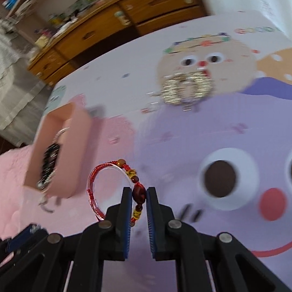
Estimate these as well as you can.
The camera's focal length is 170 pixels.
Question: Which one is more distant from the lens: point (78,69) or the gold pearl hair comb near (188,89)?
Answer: point (78,69)

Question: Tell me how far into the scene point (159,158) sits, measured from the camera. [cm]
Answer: 20.7 centimetres

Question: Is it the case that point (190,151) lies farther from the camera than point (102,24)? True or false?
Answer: false

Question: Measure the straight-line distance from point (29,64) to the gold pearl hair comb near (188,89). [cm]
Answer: 127.5 centimetres

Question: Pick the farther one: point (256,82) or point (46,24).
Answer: point (46,24)

